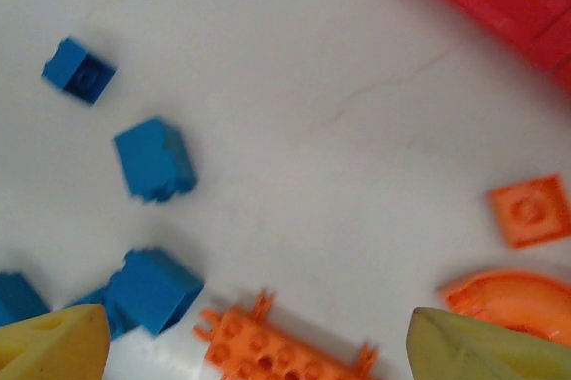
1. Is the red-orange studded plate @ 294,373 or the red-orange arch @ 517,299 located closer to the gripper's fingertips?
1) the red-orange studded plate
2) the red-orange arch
1
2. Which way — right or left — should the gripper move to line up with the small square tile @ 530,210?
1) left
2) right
2
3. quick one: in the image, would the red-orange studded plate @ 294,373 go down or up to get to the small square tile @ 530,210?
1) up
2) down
1
